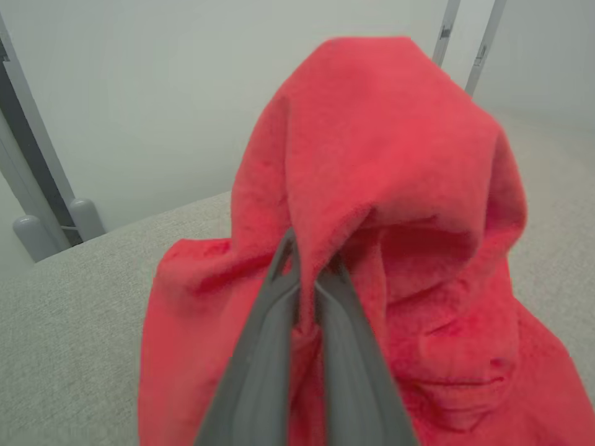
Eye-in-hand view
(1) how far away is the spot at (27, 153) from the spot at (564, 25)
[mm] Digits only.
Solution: 1160
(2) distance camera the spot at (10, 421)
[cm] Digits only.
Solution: 17.0
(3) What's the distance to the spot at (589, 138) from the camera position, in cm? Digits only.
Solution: 54.4
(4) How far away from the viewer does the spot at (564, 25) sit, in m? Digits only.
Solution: 0.683
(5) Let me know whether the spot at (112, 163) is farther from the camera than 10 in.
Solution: yes
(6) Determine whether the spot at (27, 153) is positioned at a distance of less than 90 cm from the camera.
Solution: yes
